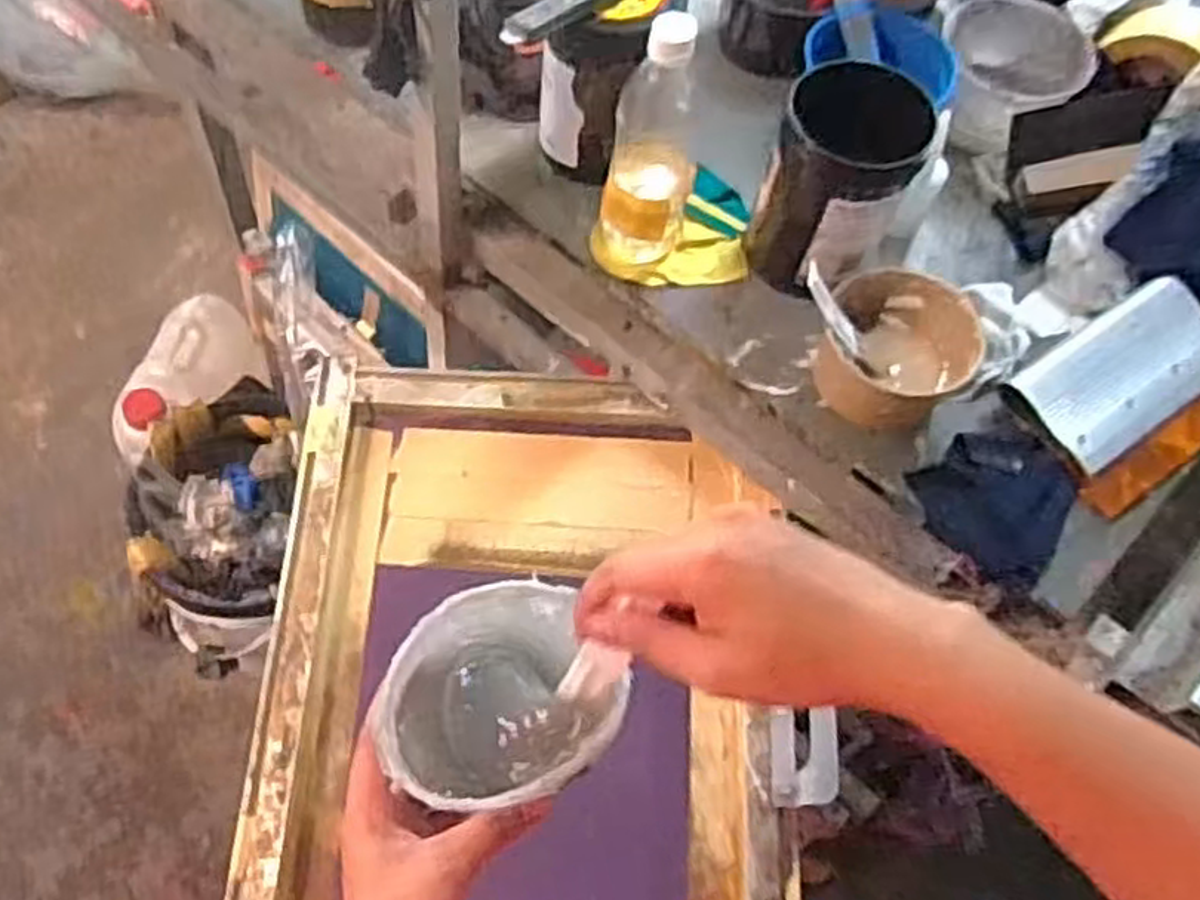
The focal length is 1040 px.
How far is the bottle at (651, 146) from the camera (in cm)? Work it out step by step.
Opposite edges: (681, 12), (629, 282)
Real size ≈ 21.3 cm
Size in the image = √((681 − 629)² + (282 − 12)²) = 275 px
Distance = focal length × real size / size in the image = 1040 × 21.3 / 275 = 80.6 cm
